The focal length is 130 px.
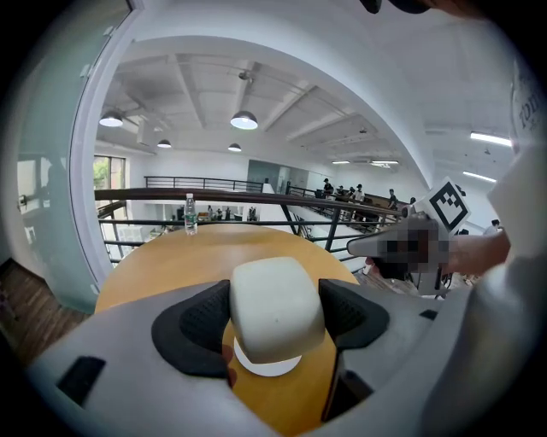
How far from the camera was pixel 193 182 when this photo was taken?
562.9cm

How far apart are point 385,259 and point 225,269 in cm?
46.9

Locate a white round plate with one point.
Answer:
(266, 367)

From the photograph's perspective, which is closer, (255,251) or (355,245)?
(355,245)

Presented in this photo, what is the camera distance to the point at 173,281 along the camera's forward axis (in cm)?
33.2

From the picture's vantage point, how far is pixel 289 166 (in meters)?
7.086

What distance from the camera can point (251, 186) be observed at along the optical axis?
22.476 feet

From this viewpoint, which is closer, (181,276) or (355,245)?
(355,245)

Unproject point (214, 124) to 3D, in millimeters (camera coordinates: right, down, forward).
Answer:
(-2680, -4351, 4949)

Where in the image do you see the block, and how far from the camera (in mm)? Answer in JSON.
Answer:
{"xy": [275, 307], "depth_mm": 63}

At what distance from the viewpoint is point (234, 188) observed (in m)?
6.576

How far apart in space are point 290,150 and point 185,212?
287.79 inches

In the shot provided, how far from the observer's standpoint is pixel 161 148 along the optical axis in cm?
449.4

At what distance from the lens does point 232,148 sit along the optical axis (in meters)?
5.367

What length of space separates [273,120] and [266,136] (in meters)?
1.504

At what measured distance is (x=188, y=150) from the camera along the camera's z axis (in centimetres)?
508.8

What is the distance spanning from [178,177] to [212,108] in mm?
3487

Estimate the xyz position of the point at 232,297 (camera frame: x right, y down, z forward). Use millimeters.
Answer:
(-25, 50, 70)

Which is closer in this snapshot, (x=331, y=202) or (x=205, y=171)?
(x=331, y=202)
